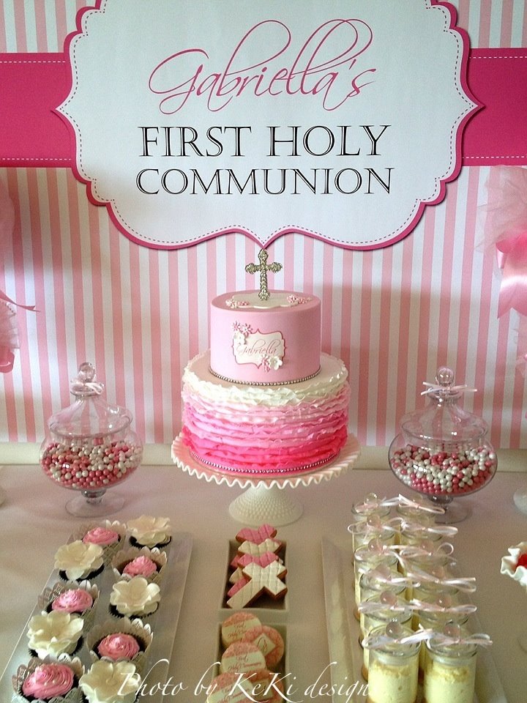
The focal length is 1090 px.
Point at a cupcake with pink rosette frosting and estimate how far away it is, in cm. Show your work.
Pixel: (121, 641)
Opposite edges: (86, 641), (151, 642)
Apparent size = √((151 − 86)² + (642 − 641)²) = 65 px
Physical size ≈ 7.3 cm
Depth = focal length × physical size / apparent size = 1090 × 7.3 / 65 = 122.4 cm
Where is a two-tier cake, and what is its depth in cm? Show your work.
Pixel: (264, 386)
Opposite edges: (262, 474), (264, 250)
Apparent size = √((264 − 262)² + (474 − 250)²) = 224 px
Physical size ≈ 28.9 cm
Depth = focal length × physical size / apparent size = 1090 × 28.9 / 224 = 140.6 cm
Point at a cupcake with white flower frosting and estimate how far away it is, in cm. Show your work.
Pixel: (54, 633)
Opposite edges: (28, 639), (83, 627)
Apparent size = √((83 − 28)² + (639 − 627)²) = 56 px
Physical size ≈ 6.2 cm
Depth = focal length × physical size / apparent size = 1090 × 6.2 / 56 = 120.7 cm
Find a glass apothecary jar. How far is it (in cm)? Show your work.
Pixel: (443, 448)
Opposite edges: (438, 369), (449, 521)
Apparent size = √((449 − 438)² + (521 − 369)²) = 152 px
Physical size ≈ 21.1 cm
Depth = focal length × physical size / apparent size = 1090 × 21.1 / 152 = 151.3 cm
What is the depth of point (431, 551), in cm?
129.0
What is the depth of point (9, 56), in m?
1.527
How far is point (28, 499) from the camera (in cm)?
157.9
